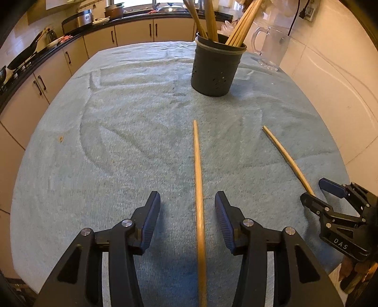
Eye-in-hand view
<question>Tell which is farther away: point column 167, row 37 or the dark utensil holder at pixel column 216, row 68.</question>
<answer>point column 167, row 37</answer>
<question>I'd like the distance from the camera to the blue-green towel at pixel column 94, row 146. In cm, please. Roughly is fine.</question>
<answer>roughly 16 centimetres</answer>
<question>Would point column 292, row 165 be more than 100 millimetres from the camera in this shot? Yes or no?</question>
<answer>yes</answer>
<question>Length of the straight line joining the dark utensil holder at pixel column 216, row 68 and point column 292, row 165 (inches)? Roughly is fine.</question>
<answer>roughly 7 inches</answer>
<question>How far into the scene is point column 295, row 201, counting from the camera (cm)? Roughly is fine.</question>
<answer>roughly 15 centimetres</answer>
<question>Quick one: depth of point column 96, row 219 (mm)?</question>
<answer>roughly 121 millimetres</answer>
